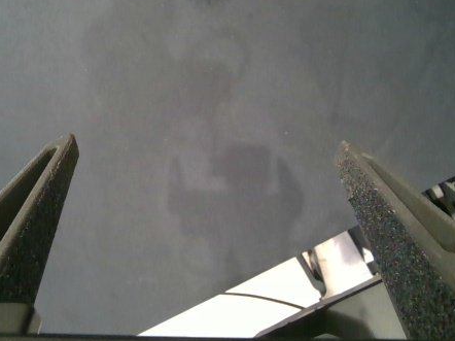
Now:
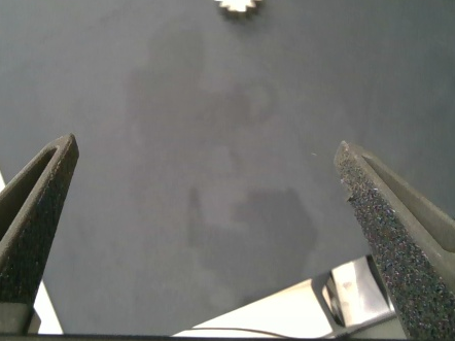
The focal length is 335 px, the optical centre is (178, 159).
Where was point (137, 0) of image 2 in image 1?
out of view
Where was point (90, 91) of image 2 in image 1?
[36, 77]
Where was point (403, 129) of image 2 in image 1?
[377, 99]
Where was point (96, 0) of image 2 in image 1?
out of view
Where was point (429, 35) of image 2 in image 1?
out of view
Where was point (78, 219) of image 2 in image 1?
hidden
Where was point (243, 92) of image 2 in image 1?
[207, 68]
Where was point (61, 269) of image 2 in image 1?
hidden
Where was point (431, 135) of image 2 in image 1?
[406, 104]
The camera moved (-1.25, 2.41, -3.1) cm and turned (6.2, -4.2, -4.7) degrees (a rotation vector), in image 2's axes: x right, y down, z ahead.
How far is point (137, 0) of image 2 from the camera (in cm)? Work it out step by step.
Match in image 1: out of view, so can't triangulate
Estimated depth: about 40.4 cm
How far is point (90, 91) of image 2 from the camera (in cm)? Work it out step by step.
Match in image 1: (36, 77)
Lens distortion: small
With the camera's turn undone = (36, 77) rotated by (-6.2, 4.2, 4.7) degrees = (72, 106)
Disparity in x = 72 - 90 = -18 px
Pixels from centre = 72 - 178 = -106 px
Depth = (focal length * move right - pixels from centre * move ahead) / disparity = (335 * (-1.25) - (-106) * (-3.1)) / (-18) = (-418.75 - 328.6) / (-18) = -747.35 / (-18) = 41.5 cm
